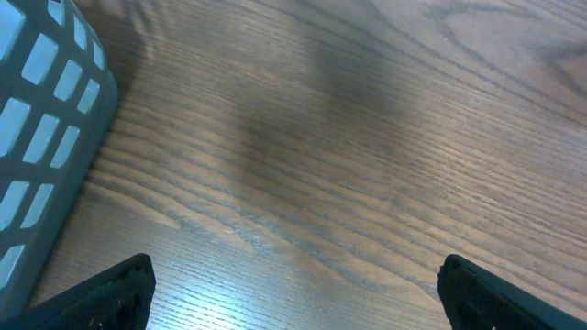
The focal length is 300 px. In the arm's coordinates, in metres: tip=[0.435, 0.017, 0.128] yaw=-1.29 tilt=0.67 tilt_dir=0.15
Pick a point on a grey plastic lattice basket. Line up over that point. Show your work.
Grey plastic lattice basket: at (58, 85)
Where the gripper would land: (274, 244)
Error right in the image ~ -0.119 m
Error up in the image ~ 0.085 m
Image right, in the arm's axes = (cos(yaw), sin(yaw)) = (cos(-1.29), sin(-1.29)) = (0.277, -0.961)
Image up, in the arm's axes = (-sin(yaw), cos(yaw)) = (0.961, 0.277)
Move = error right * image right + error up * image up = -0.119 * (0.277, -0.961) + 0.085 * (0.961, 0.277) = (0.049, 0.138) m
New position = tip + move = (0.435, 0.017) + (0.049, 0.138) = (0.484, 0.155) m
Length of the move = sqrt(0.049**2 + 0.138**2) = 0.146 m
Already lined up (within 0.02 m)? 0.146 >= 0.02, so no
